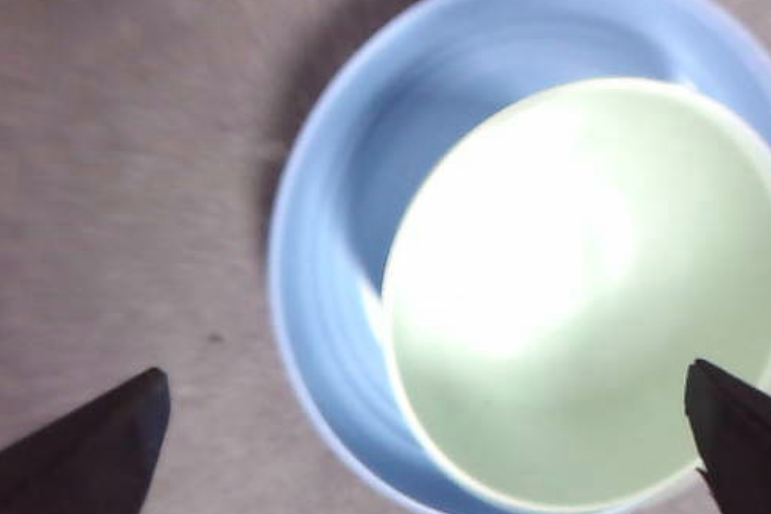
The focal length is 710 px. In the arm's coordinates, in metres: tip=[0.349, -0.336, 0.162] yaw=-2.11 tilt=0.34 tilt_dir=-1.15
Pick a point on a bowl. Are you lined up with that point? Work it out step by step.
Bowl: at (591, 292)
Spot straight below the gripper: (360, 271)
Offset right in the image ≈ 0.089 m
Offset up in the image ≈ -0.012 m
Image right, in the arm's axes = (cos(yaw), sin(yaw)) = (cos(-2.11), sin(-2.11)) = (-0.513, -0.858)
Image up, in the arm's axes = (-sin(yaw), cos(yaw)) = (0.858, -0.513)
Move = offset right · image right + offset up · image up = 0.089 · (-0.513, -0.858) + (-0.012) · (0.858, -0.513) = (-0.056, -0.070) m
New position = tip + move = (0.349, -0.336) + (-0.056, -0.070) = (0.293, -0.406) m
Distance to move = √((-0.056)² + (-0.070)²) = 0.090 m
Lined up (within 0.02 m)? 0.090 ≥ 0.02, so no
